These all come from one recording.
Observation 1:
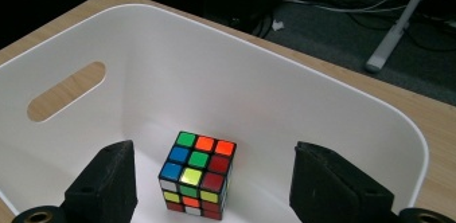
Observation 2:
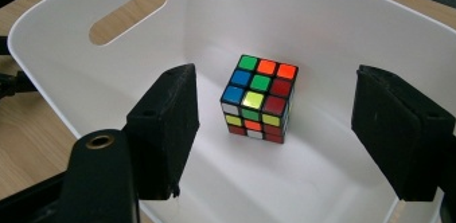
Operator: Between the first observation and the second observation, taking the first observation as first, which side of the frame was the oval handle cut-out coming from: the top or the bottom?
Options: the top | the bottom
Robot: the bottom
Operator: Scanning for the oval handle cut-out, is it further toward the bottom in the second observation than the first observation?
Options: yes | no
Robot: no
